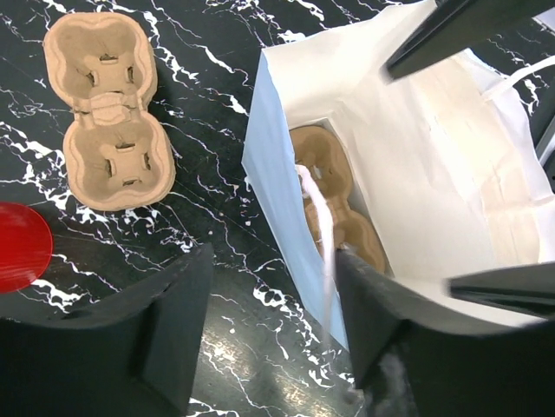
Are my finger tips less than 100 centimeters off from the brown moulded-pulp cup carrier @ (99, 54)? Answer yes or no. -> Yes.
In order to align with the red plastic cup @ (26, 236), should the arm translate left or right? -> Left, judging by the image.
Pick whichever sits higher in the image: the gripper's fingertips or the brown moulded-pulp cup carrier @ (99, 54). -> The brown moulded-pulp cup carrier @ (99, 54) is higher in the image.
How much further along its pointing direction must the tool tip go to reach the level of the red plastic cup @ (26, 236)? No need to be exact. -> Something like 13 centimeters.
